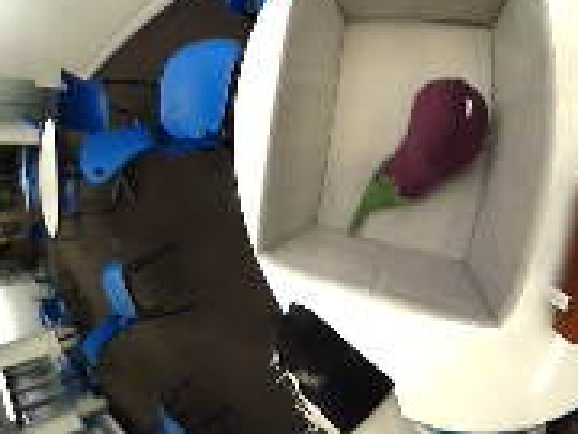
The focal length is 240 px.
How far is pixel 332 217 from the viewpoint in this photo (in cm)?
35.2

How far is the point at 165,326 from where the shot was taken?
2105mm

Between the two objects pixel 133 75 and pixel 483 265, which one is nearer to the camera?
pixel 483 265

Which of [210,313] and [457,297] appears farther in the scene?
[210,313]

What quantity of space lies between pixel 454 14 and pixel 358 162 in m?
0.247

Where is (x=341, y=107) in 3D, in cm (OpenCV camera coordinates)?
(7.7, -15.6, 32.0)

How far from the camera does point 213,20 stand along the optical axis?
1.426 metres

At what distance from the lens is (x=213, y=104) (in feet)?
2.886

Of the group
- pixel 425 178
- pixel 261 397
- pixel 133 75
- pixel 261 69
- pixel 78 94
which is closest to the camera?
pixel 425 178

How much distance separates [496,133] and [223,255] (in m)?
1.619

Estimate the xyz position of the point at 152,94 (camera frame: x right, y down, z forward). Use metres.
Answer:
(-1.242, -1.064, 1.809)

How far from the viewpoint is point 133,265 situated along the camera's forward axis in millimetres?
1650

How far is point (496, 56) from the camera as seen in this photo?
19.7 centimetres

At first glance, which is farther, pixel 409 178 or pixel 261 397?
pixel 261 397

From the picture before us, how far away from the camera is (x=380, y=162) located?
30.6 cm

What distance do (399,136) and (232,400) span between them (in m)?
2.395

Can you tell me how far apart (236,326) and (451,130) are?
1787 mm

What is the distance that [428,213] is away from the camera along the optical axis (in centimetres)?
29.0

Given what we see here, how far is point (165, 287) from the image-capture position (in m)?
2.017

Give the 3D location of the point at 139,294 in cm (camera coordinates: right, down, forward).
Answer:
(-156.0, 85.6, 227.6)

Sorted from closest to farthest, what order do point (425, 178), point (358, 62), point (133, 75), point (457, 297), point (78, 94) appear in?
point (457, 297) < point (425, 178) < point (358, 62) < point (78, 94) < point (133, 75)

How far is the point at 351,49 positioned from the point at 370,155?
0.164 meters

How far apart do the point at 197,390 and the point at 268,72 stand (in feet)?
8.979
